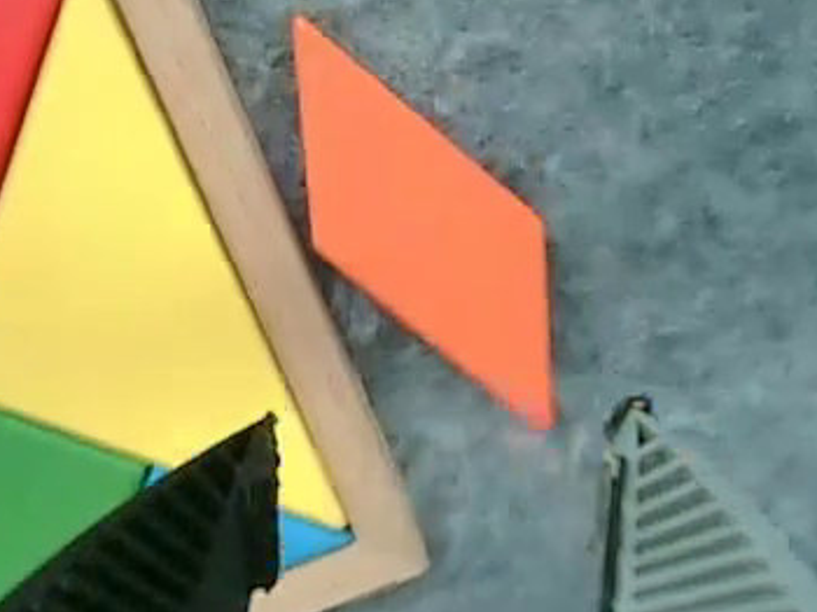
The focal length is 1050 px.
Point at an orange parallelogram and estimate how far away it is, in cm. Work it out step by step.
Pixel: (428, 218)
Edge pixels: (365, 291), (474, 160)
Apparent size = sqrt((474 - 365)^2 + (291 - 160)^2) = 170 px
Real size: about 2.6 cm
Depth = focal length * real size / apparent size = 1050 * 2.6 / 170 = 16.1 cm
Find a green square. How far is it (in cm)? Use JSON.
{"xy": [8, 496], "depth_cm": 16.7}
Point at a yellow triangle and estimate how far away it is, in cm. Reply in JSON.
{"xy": [115, 265], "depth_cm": 15.9}
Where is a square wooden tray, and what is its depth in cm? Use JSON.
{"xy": [264, 255], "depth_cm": 15.9}
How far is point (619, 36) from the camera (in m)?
0.16
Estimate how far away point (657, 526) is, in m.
0.10
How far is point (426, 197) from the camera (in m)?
0.16
